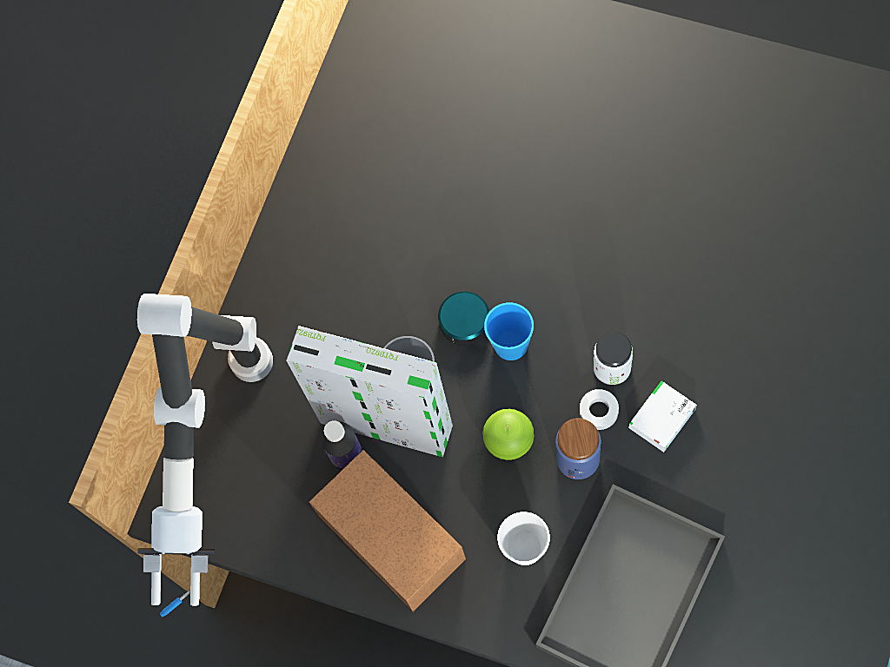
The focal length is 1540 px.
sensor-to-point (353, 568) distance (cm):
242
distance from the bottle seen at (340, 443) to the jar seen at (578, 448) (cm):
36
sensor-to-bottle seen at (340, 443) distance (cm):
236
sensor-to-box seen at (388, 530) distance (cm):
233
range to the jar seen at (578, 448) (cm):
232
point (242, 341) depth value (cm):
238
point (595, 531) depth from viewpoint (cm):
241
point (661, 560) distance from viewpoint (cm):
238
